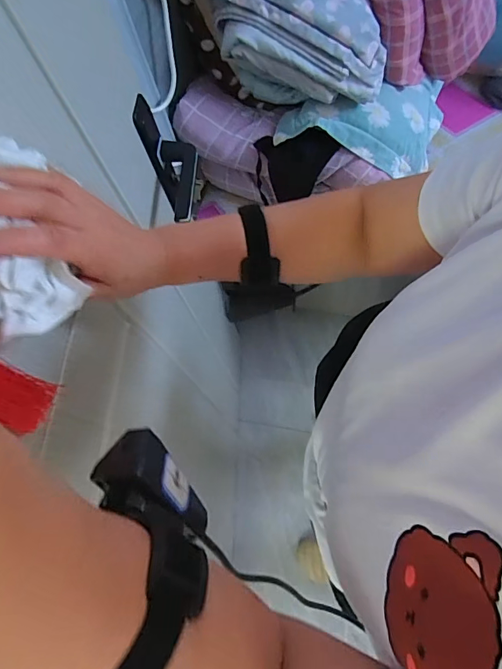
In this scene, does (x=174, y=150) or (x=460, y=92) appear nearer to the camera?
(x=174, y=150)

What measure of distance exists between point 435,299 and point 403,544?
135mm

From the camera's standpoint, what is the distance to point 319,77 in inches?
26.16

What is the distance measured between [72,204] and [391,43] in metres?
0.691

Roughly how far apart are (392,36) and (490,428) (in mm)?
762

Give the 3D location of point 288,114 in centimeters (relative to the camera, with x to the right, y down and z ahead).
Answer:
(7.8, -44.1, 78.9)

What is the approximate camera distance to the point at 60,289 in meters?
0.309

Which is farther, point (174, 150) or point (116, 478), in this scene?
point (174, 150)

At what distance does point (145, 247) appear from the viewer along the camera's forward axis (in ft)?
1.176

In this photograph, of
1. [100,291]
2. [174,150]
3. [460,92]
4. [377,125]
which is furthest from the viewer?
[460,92]

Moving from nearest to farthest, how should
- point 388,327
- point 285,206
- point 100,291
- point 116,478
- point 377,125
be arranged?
point 116,478 → point 388,327 → point 100,291 → point 285,206 → point 377,125

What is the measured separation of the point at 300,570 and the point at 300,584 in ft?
0.113

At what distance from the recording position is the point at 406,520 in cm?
23.1

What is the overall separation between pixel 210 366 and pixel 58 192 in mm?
1090

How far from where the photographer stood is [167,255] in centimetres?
36.8

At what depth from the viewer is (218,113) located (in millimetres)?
768

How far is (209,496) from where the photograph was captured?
1.297m

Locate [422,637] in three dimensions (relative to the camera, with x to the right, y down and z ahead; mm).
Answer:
(75, 126, 204)

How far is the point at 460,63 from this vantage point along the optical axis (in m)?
0.773

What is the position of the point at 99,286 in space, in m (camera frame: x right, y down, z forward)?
(-0.112, -0.041, 0.338)

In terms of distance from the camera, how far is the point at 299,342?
4.622 feet

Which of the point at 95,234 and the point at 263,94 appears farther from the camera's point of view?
the point at 263,94

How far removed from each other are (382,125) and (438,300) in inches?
24.14
